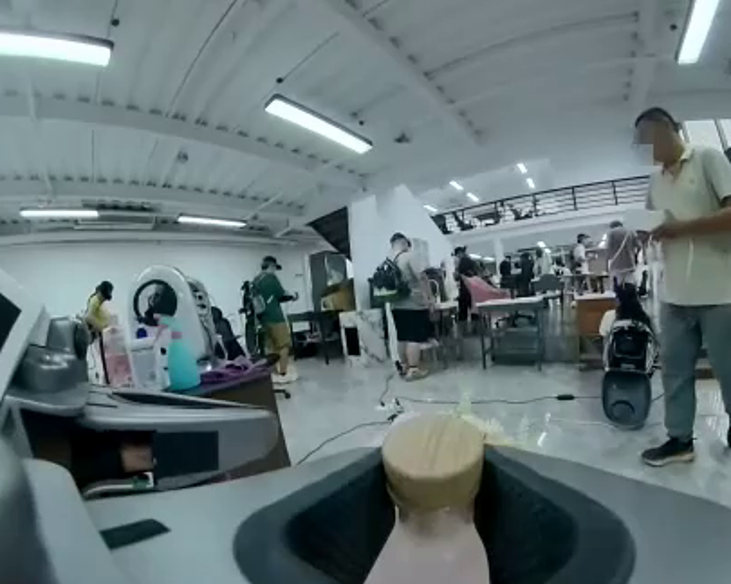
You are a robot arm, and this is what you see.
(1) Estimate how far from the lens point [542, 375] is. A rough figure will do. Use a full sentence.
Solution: The camera depth at point [542, 375] is 2.2 m.
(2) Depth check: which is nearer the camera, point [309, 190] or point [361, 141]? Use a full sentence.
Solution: Of point [309, 190] and point [361, 141], the camera is closer to point [361, 141].
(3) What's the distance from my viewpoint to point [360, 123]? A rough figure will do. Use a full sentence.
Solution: From where the picture was taken, point [360, 123] is about 2.8 m away.
